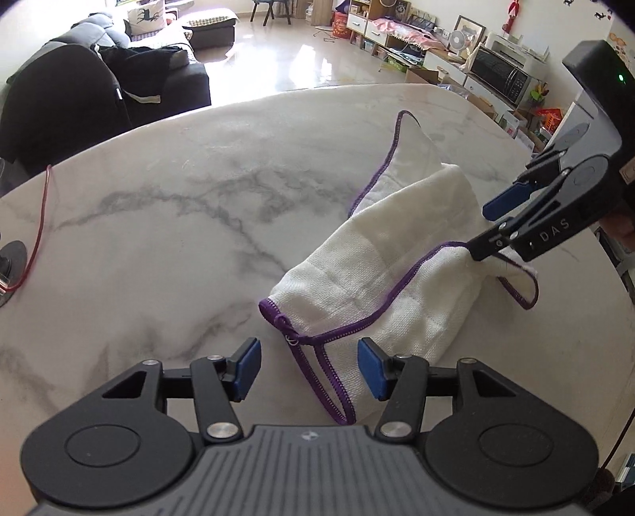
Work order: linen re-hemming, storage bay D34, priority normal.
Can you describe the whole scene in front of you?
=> A white cloth with purple edging lies bunched up on a marble-patterned table, with my blue-tipped gripper in front of it. Another dark gripper marked DAS reaches in from the right and is at the cloth. Behind the table is a bright living space with a dark sofa on the left and cabinets, a microwave and assorted clutter on the right.
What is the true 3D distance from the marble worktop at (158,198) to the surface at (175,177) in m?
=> Looks like 0.031 m.
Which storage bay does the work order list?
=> The work order lists storage bay D34.
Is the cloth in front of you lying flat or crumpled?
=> Crumpled and loosely folded
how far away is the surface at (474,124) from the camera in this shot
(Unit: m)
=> Around 0.396 m.
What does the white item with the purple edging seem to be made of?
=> Woven fabric, like towelling
